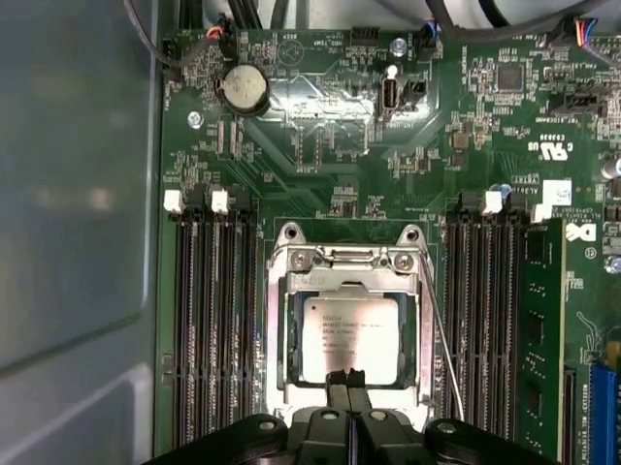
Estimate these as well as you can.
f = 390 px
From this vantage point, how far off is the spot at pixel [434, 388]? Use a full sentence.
From the lens, the spot at pixel [434, 388] is about 175 mm away.
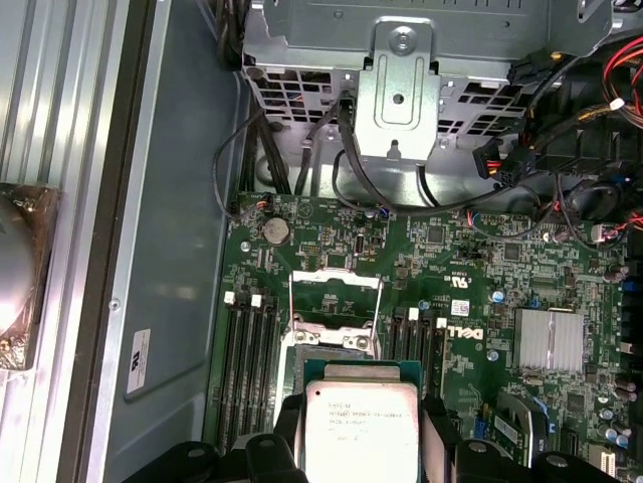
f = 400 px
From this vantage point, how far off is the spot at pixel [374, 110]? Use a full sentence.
From the lens, the spot at pixel [374, 110] is about 234 mm away.
